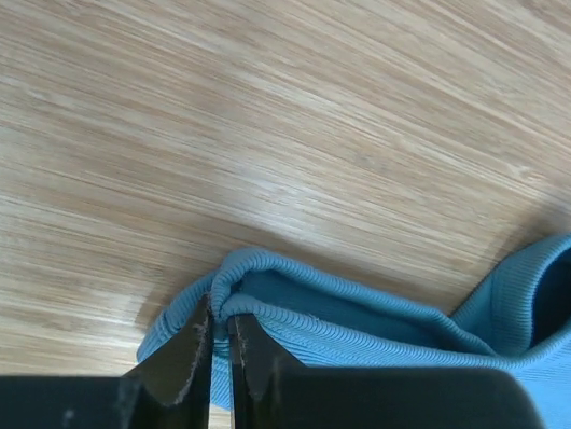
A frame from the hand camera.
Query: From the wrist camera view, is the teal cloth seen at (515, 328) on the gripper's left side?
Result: No
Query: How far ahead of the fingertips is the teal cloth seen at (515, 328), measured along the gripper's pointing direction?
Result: 0.9 cm
